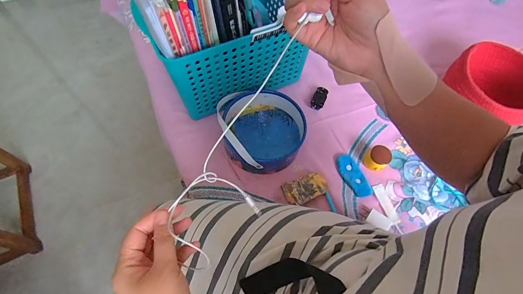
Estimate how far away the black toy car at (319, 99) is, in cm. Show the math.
Edge pixels: (323, 87), (314, 109)
Physical size ~ 6.0 cm
Size in pixels = sqrt((323 - 314)**2 + (109 - 87)**2) = 24 px
Focal length ~ 280 px
Depth = focal length * physical size / size in pixels = 280 * 6.0 / 24 = 70.0 cm
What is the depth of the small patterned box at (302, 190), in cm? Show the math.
Edge pixels: (284, 197), (326, 180)
Physical size ~ 9.5 cm
Size in pixels = sqrt((326 - 284)**2 + (197 - 180)**2) = 45 px
Depth = focal length * physical size / size in pixels = 280 * 9.5 / 45 = 59.1 cm
